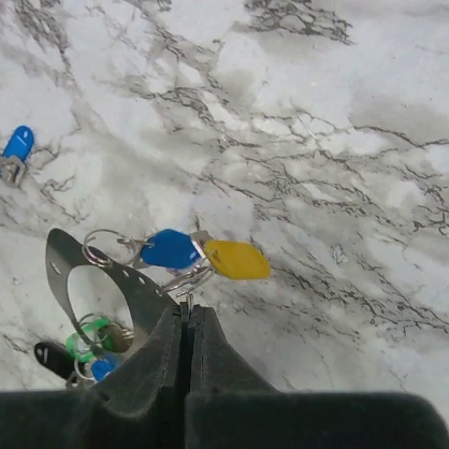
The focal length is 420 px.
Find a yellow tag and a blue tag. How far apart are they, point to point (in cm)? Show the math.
Yellow tag: at (235, 260), depth ≈ 26.0 cm
Blue tag: at (169, 249), depth ≈ 27.8 cm
Difference across the image ≈ 4.3 cm
Depth difference = 27.8 - 26.0 = 1.8 cm
Distance = sqrt(difference across the image^2 + depth difference^2) = sqrt(4.3^2 + 1.8^2) = 4.7 cm
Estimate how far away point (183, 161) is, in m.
0.275
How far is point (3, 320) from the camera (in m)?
0.353
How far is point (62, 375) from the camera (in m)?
0.323
